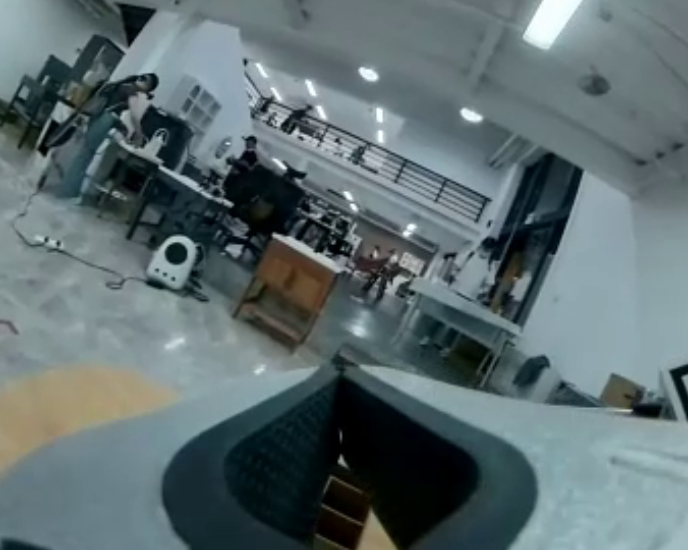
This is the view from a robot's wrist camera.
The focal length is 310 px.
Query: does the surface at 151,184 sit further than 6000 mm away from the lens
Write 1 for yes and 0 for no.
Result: 0
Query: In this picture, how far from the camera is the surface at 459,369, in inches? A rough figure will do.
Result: 137 in
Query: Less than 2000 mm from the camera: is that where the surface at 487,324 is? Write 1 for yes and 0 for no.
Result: 0
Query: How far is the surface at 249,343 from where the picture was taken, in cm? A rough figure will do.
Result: 223 cm
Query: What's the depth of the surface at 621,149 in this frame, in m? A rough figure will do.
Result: 2.20 m
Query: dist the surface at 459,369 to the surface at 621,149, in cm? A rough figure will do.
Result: 291 cm
